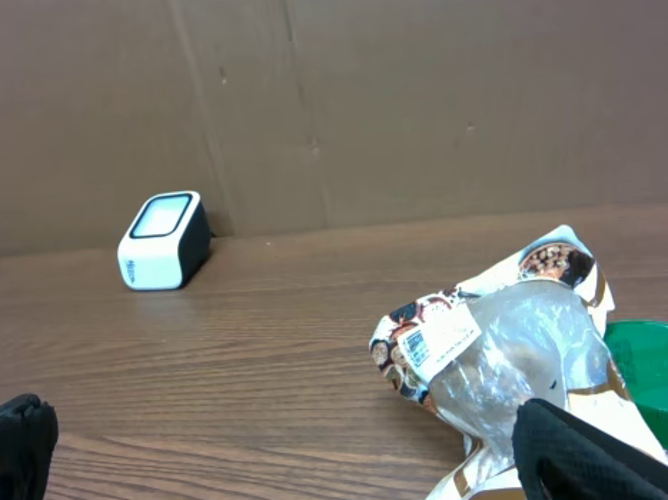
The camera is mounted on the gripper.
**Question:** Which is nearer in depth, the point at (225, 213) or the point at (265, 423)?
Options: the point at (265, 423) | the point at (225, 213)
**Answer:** the point at (265, 423)

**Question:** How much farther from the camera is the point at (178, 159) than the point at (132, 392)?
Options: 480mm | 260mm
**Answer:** 260mm

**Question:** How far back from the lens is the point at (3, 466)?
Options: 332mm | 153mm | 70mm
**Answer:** 70mm

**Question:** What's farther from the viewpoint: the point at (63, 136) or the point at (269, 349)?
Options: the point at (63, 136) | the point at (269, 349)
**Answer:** the point at (63, 136)

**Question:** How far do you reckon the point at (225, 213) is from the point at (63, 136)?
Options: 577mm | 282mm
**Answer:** 282mm

